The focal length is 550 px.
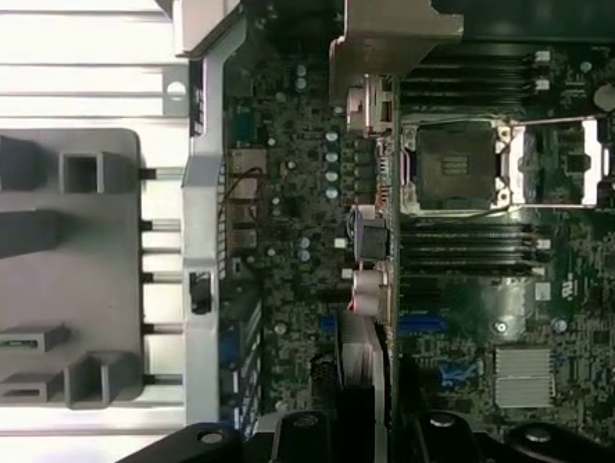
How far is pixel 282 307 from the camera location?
16.11 inches

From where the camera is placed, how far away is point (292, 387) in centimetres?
41.2

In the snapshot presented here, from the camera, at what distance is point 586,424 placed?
409 millimetres

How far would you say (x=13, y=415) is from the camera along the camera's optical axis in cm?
43.9

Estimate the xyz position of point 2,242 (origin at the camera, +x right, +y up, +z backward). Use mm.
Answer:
(-190, -7, -351)

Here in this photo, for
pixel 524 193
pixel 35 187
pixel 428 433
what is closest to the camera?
pixel 428 433

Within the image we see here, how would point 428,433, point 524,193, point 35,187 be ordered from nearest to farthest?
point 428,433 → point 524,193 → point 35,187

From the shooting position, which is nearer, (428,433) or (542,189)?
(428,433)

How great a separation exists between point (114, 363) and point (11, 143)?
0.171 meters

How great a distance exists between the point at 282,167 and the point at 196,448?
315 millimetres

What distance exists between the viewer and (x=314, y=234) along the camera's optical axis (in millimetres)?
403

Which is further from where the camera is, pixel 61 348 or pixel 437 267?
pixel 61 348

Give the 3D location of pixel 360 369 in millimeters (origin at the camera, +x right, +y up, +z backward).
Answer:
(14, -35, -140)

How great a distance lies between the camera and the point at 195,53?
0.260m

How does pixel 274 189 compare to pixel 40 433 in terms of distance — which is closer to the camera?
pixel 274 189

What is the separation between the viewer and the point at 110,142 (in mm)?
420

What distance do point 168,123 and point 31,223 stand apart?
12.0 centimetres

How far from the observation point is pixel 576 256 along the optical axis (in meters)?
0.401

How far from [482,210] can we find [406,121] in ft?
0.284

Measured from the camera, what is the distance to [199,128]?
26.9 centimetres

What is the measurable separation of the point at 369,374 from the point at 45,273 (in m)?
0.360

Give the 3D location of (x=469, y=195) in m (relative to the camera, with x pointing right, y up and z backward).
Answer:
(0.120, 0.027, -0.397)

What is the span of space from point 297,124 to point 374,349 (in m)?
0.283
